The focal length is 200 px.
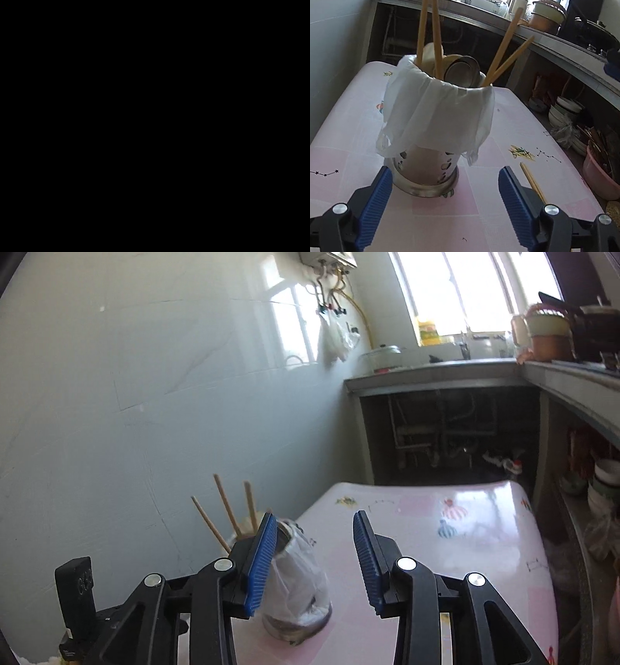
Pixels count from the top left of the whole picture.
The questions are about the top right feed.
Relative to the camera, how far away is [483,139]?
0.770 feet

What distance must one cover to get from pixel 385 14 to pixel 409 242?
1546mm

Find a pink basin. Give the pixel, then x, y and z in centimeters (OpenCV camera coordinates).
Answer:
[600, 175], at (48.9, 17.7, 56.9)

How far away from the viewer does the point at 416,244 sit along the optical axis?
19.8 cm

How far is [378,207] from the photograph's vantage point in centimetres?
8.4

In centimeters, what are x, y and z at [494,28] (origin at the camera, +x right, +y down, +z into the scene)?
(20.5, -63.6, 117.5)

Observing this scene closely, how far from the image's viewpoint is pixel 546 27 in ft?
3.283

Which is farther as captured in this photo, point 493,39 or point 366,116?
point 493,39

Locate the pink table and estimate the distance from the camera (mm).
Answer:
(443,243), 212 mm

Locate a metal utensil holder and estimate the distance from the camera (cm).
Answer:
[425,172], 25.1 cm

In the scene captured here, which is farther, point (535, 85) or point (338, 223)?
point (535, 85)

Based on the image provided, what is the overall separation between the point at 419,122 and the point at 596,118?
1.265m

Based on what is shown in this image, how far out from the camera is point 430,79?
0.182 m

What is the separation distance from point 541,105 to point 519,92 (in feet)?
0.642

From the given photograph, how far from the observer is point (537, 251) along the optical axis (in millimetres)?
64

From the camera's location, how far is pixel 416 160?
241mm

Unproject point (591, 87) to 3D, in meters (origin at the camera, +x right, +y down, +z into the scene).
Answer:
(0.473, -0.139, 0.614)

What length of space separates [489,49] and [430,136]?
4.894 feet

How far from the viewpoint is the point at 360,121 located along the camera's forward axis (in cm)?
33.8

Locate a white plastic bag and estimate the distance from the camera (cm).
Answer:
(436, 114), 18.9 cm

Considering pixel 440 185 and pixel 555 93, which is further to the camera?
pixel 555 93

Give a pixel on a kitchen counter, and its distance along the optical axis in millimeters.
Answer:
(571, 50), 668 millimeters
